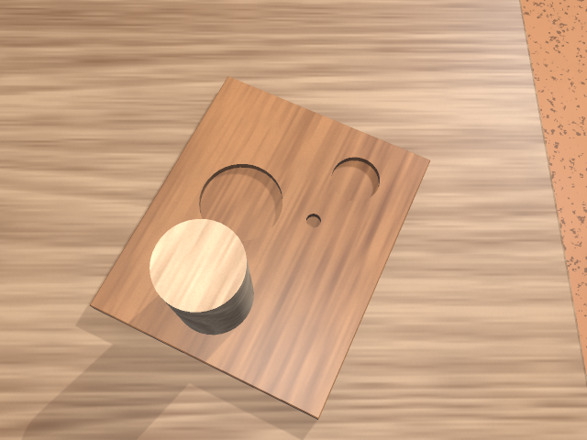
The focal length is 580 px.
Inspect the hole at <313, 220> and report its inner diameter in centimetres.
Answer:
0.7 centimetres.
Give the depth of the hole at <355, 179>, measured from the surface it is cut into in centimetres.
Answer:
0.4 centimetres.
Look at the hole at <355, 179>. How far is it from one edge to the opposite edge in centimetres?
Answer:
2.5 centimetres.
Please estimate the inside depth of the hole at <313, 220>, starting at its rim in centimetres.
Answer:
0.4 centimetres.
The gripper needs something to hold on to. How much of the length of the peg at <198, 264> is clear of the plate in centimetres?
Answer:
5.3 centimetres.
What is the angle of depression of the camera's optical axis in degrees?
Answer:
70°.
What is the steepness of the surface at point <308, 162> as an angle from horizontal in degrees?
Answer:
0°.
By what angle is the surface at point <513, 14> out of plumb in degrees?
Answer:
90°.
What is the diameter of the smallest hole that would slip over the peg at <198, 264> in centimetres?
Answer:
3.7 centimetres.
